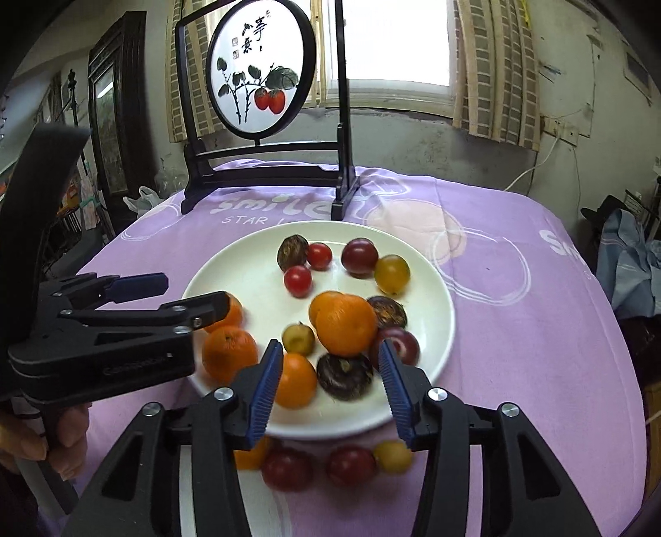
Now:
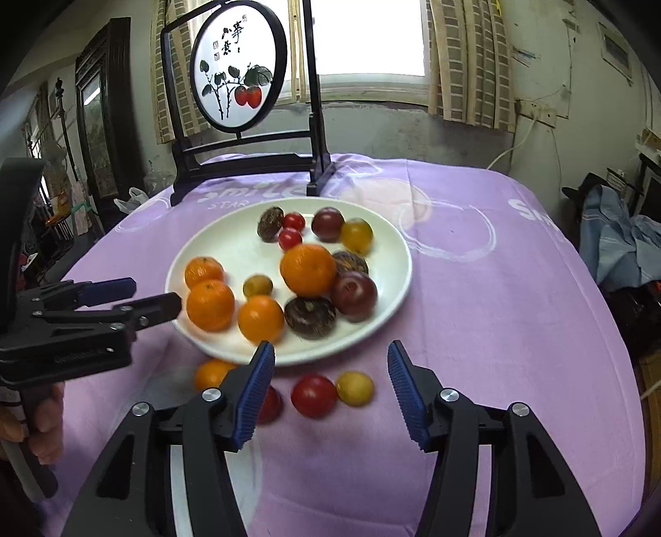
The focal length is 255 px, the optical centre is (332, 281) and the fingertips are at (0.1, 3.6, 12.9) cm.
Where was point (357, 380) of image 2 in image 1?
[395, 448]
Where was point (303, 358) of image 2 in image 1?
[340, 428]
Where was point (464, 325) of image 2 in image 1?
[500, 382]
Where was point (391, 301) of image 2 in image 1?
[435, 363]
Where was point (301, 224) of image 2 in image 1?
[328, 256]
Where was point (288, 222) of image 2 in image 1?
[314, 254]
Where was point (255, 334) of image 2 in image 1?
[284, 398]
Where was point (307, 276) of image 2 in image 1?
[346, 337]
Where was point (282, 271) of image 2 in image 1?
[315, 323]
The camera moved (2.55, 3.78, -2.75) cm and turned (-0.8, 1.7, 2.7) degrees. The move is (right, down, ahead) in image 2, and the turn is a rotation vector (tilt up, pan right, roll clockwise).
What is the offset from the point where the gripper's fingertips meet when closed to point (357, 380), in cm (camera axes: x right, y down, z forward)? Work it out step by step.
In image 1: (395, 448)
Lens distortion: too large to triangulate
Depth by eye ~ 15.9 cm
Right of the camera ~ 1.7 cm
Down from the camera ~ 6.5 cm
Offset = (right, down, depth) - fingertips = (1.7, 6.5, 15.9) - (0.1, 3.6, 12.9) = (1.6, 2.9, 3.0) cm
Would the fingertips close on that exact spot? no
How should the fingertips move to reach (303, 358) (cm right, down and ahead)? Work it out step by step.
In image 1: (340, 428)
Lens distortion: too large to triangulate
Depth by eye ~ 16.1 cm
Right of the camera ~ -1.8 cm
Down from the camera ~ 5.1 cm
Offset = (right, down, depth) - fingertips = (-1.8, 5.1, 16.1) - (0.1, 3.6, 12.9) = (-1.9, 1.5, 3.2) cm
Would the fingertips close on that exact spot? no
